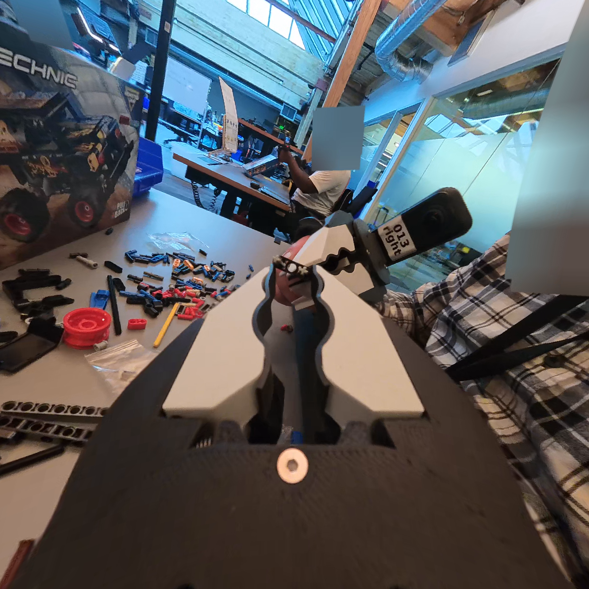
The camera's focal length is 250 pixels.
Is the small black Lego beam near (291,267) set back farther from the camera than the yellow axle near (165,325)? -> nope
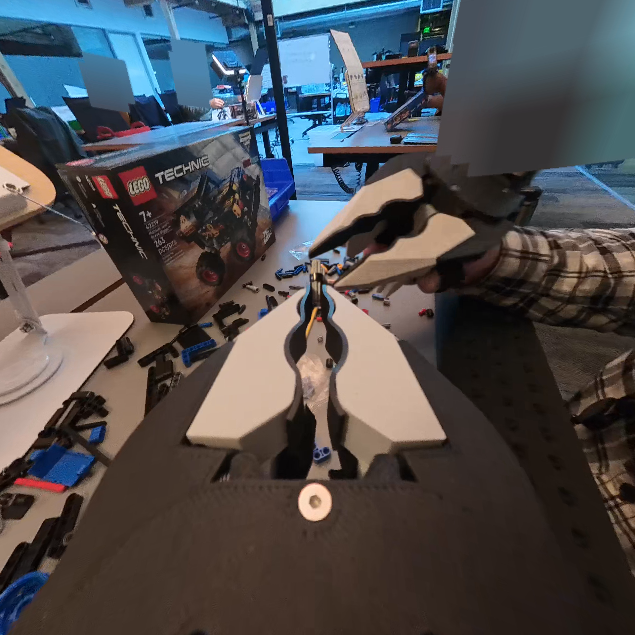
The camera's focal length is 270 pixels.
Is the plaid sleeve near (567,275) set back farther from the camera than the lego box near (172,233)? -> nope
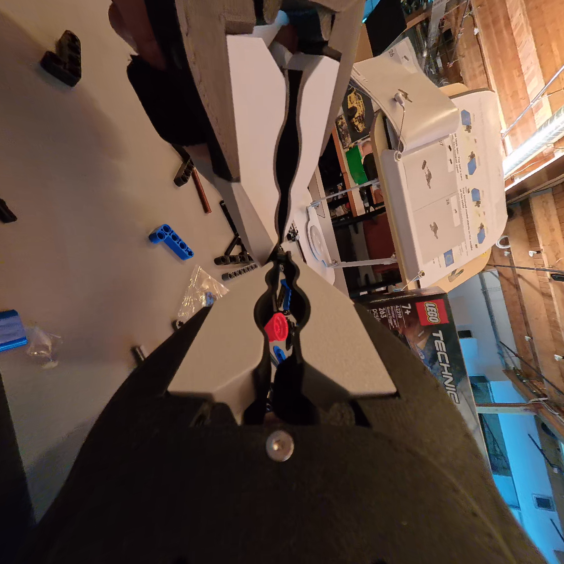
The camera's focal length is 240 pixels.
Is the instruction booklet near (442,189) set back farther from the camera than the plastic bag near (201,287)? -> yep
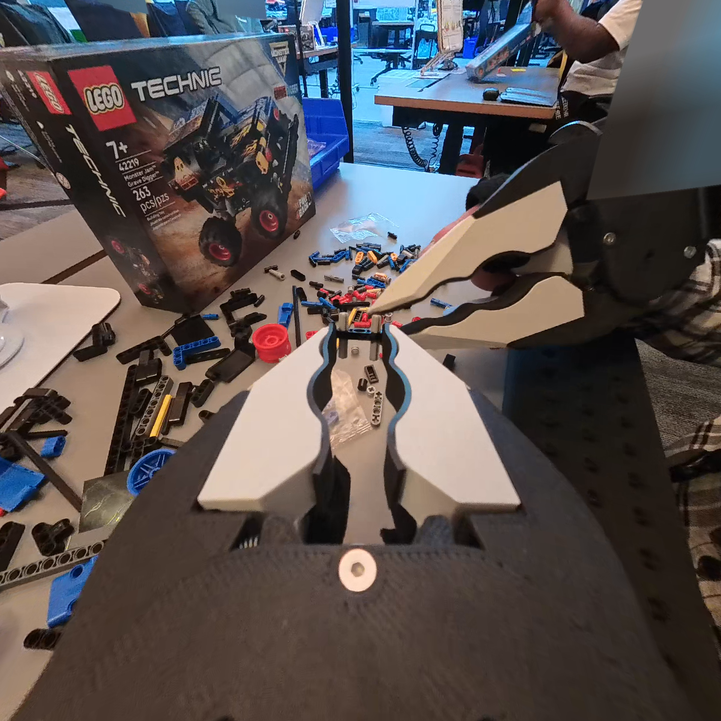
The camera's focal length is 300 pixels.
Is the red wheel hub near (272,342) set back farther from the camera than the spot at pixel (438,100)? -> nope
